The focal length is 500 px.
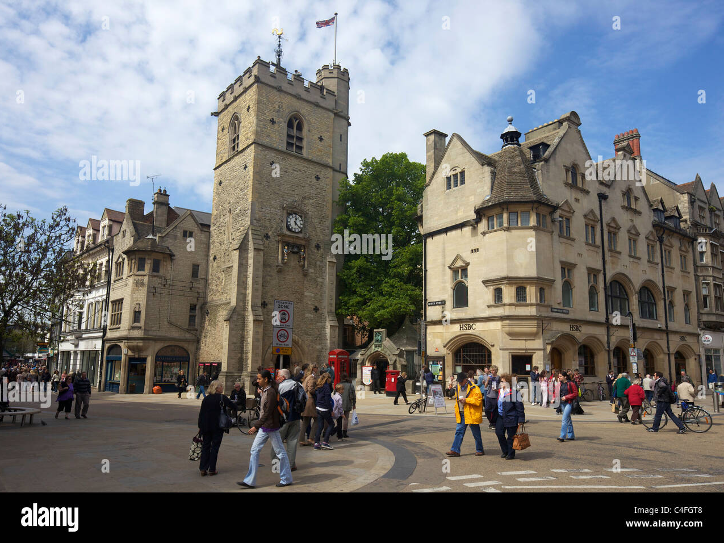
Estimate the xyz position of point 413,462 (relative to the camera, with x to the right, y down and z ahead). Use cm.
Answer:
(101, 375, 978)

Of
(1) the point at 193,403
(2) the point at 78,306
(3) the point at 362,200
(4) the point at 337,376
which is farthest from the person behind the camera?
(3) the point at 362,200

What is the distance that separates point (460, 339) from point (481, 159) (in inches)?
425

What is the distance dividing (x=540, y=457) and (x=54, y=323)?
577 inches

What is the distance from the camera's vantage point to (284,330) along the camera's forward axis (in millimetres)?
25388

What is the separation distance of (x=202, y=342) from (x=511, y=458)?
3214cm

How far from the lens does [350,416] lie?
16.8 metres

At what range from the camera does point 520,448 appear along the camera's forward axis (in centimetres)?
980

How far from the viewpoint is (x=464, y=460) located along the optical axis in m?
9.95

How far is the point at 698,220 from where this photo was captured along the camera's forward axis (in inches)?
1662

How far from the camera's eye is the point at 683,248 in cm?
3986

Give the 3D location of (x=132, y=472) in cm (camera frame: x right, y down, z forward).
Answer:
(-389, 341, 842)

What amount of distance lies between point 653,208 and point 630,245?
18.0 feet

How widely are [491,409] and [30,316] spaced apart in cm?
1475

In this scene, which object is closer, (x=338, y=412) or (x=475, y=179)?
(x=338, y=412)

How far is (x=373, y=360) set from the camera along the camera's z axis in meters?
33.0

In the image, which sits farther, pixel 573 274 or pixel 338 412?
pixel 573 274

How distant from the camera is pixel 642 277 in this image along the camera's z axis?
34.6 metres

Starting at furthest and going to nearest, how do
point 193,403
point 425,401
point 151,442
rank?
point 193,403 > point 425,401 > point 151,442

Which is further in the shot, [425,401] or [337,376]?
[337,376]

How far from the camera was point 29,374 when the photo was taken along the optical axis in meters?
35.0

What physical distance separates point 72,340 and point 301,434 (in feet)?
144

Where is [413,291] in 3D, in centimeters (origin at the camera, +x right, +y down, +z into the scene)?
(352, 139, 3419)
